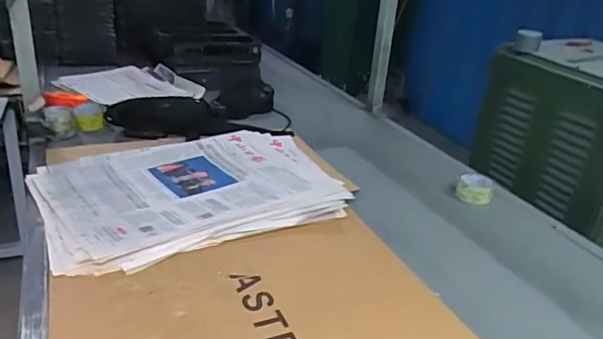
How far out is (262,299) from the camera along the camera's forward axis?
0.793m

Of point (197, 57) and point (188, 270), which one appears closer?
point (188, 270)

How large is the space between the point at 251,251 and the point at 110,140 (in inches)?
25.36

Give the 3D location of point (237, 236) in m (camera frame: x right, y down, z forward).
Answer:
(-0.122, 0.126, 0.935)

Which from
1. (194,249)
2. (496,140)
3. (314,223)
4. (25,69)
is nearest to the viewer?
(194,249)

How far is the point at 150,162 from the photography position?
1.161 m

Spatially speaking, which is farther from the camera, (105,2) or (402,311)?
(105,2)

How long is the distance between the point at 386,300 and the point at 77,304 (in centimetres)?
47.7

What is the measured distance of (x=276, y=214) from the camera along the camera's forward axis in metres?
1.020

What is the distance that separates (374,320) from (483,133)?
0.861 m

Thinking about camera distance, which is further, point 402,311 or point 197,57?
point 197,57

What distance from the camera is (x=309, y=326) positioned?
29.44 inches

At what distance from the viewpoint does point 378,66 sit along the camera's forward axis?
67.60 inches

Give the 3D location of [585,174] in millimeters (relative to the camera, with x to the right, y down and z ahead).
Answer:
(690, 13, 1194)

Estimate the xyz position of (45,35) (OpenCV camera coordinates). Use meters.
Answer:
(-0.893, -0.468, 1.716)

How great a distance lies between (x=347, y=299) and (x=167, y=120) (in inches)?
30.24

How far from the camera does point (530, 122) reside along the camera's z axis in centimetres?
132.3

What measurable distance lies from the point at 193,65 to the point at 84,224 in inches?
35.35

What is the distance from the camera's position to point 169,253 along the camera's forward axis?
33.98 inches

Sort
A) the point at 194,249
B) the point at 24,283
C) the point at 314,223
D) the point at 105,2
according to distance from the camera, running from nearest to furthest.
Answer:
the point at 24,283
the point at 194,249
the point at 314,223
the point at 105,2

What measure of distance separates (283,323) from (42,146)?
834mm

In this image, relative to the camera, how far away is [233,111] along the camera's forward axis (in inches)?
58.41

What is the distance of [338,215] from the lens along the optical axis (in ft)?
3.380
